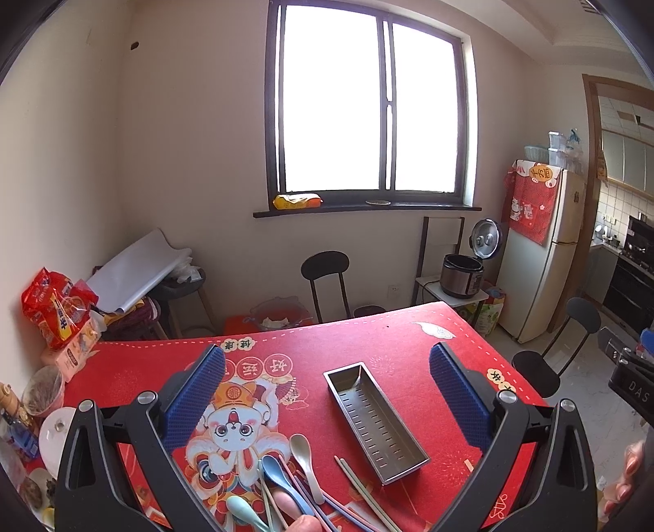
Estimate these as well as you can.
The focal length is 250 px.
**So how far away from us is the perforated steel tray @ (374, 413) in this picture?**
The camera is separated from the perforated steel tray @ (374, 413) by 45.9 cm.

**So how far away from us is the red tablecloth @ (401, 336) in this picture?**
The camera is separated from the red tablecloth @ (401, 336) by 68.5 cm.

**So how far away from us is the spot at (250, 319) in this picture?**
The camera is separated from the spot at (250, 319) by 133.4 cm.

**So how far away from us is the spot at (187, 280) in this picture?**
The camera is separated from the spot at (187, 280) by 104.6 cm.

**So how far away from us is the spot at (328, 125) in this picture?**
The camera is separated from the spot at (328, 125) by 125.4 cm.

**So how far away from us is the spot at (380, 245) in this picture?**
The camera is separated from the spot at (380, 245) by 149.2 cm.

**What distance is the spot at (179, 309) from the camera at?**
The distance between the camera and the spot at (179, 309) comes out to 125.1 cm.

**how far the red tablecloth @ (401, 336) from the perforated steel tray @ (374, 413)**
From the red tablecloth @ (401, 336) to the perforated steel tray @ (374, 413) it is 27.8 cm.

